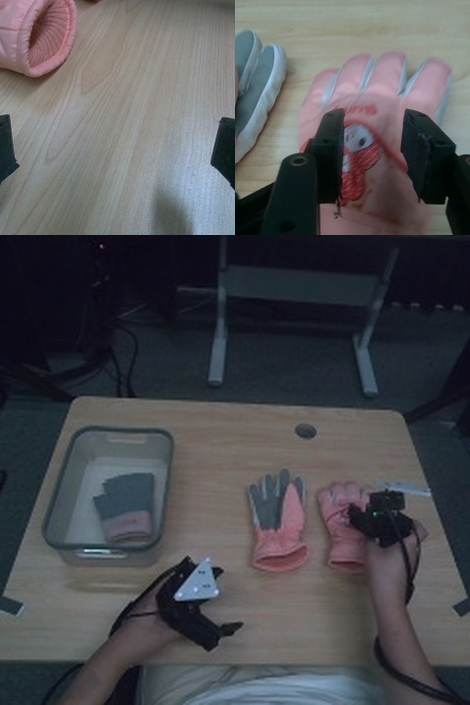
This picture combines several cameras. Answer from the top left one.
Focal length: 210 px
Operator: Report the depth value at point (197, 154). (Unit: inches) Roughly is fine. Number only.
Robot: 5
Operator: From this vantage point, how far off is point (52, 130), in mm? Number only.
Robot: 139
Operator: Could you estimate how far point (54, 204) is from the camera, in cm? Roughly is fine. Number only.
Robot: 11
